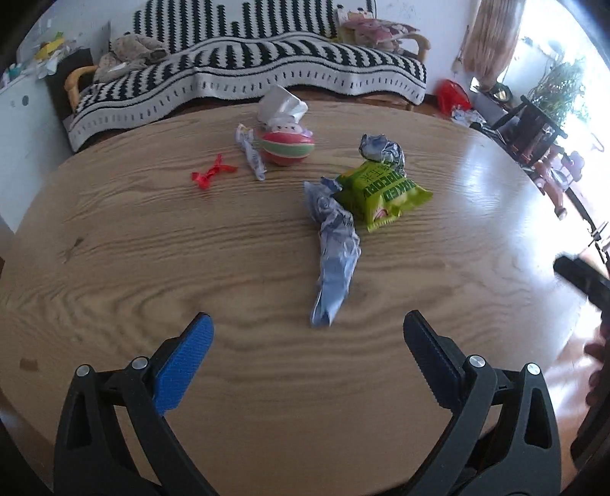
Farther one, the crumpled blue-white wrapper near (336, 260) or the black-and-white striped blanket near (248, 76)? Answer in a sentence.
Checking the crumpled blue-white wrapper near (336, 260) against the black-and-white striped blanket near (248, 76), the farther from the camera turns out to be the black-and-white striped blanket.
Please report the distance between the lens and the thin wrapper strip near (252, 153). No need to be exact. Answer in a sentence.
The thin wrapper strip near (252, 153) sits 262 mm from the camera.
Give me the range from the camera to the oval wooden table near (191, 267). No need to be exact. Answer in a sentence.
Looking through the camera, the oval wooden table near (191, 267) is about 187 mm away.
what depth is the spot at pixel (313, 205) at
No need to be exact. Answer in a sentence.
From the lens, the spot at pixel (313, 205) is about 207 mm away.
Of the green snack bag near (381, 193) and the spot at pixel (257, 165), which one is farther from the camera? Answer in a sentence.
Between the spot at pixel (257, 165) and the green snack bag near (381, 193), the greater distance from the camera belongs to the spot at pixel (257, 165).
